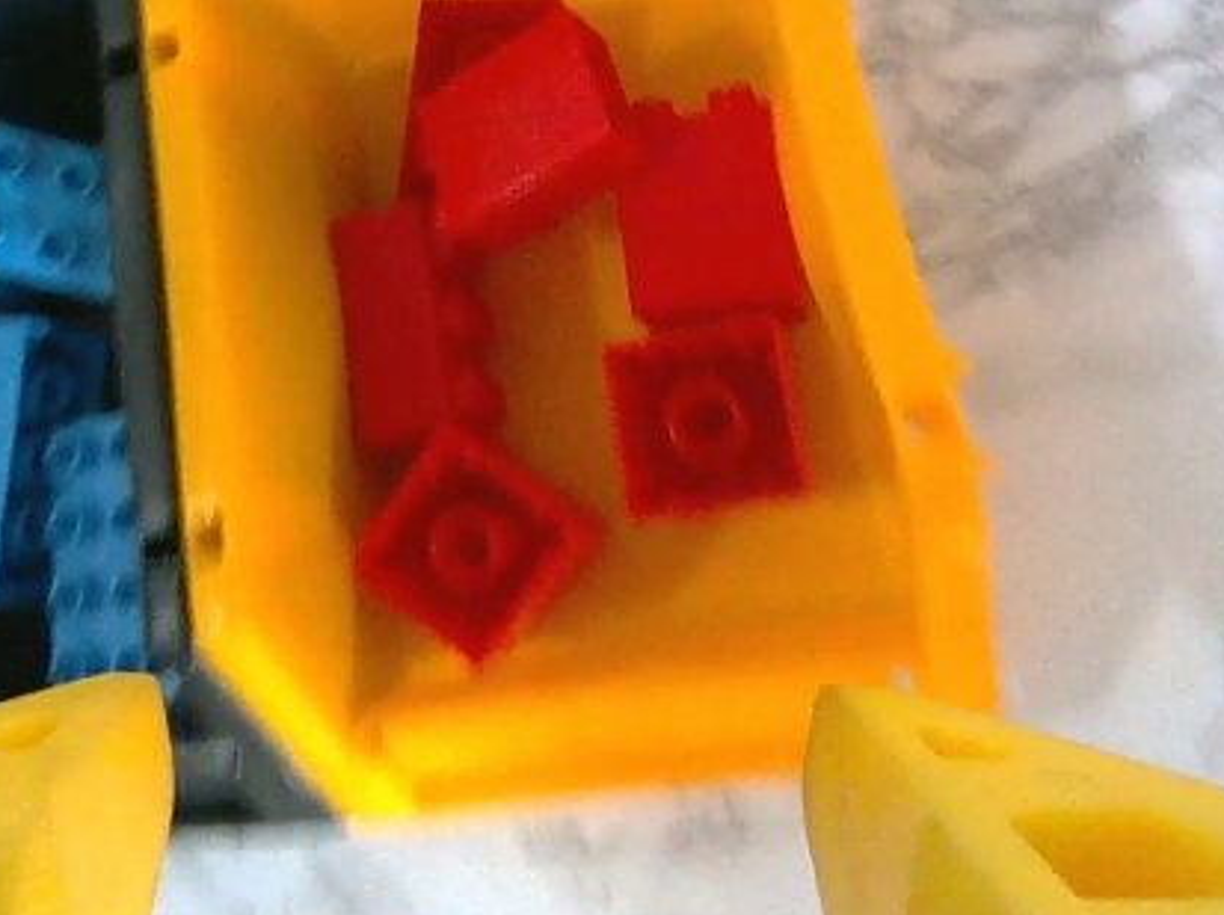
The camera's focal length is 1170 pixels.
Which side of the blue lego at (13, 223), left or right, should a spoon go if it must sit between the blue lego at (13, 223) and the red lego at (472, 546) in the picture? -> right
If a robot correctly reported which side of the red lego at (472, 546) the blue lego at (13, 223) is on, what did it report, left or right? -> left
